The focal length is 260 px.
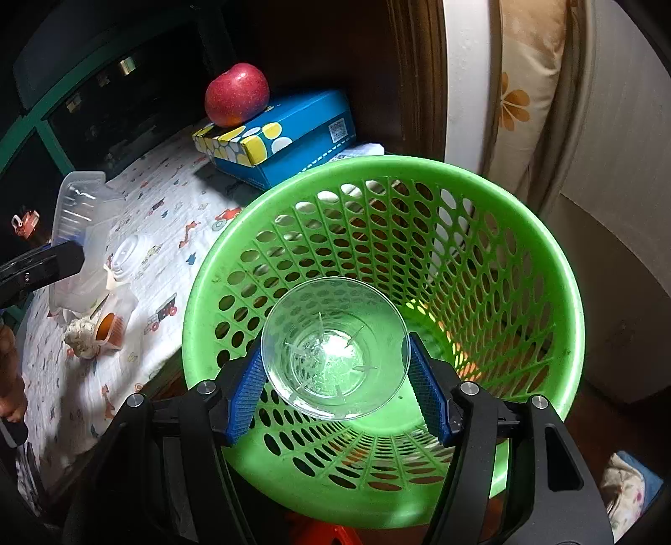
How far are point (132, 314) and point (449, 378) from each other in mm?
340

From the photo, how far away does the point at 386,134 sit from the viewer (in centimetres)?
29.4

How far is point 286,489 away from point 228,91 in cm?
36.2

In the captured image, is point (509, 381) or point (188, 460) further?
point (509, 381)

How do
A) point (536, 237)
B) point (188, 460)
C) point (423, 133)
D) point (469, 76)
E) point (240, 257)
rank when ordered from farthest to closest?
point (469, 76), point (423, 133), point (240, 257), point (536, 237), point (188, 460)

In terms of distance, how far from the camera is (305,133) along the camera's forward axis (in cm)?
26.4

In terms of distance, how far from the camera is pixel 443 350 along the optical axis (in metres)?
0.336

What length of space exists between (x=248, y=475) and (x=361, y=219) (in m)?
0.240

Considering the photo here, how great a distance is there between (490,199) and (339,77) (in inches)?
9.77

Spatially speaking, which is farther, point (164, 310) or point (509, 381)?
point (164, 310)

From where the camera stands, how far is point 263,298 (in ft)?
0.762

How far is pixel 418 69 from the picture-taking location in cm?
21.1

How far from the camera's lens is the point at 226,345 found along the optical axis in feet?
0.563

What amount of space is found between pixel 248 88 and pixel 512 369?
39.3 centimetres

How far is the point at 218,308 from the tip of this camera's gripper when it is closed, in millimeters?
101

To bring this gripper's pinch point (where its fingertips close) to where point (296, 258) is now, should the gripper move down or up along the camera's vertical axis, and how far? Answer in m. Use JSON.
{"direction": "up", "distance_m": 0.049}

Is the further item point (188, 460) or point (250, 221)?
point (250, 221)

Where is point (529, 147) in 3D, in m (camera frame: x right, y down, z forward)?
(0.403, -0.259, 0.386)

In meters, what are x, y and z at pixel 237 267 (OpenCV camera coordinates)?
(-0.081, -0.003, 0.200)

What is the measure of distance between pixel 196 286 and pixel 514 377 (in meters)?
0.244

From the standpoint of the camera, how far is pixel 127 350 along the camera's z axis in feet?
0.696

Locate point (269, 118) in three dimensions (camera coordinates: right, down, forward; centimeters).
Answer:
(-7.9, -17.7, 25.5)

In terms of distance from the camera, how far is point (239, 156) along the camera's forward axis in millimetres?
253

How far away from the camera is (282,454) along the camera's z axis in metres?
0.119

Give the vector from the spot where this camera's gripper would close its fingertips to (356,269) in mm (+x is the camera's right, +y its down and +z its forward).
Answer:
(21, -38, 186)

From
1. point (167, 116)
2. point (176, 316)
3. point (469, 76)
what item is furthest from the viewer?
point (167, 116)

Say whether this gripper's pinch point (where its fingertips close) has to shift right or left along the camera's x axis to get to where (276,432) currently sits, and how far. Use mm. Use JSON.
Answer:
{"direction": "left", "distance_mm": 42}
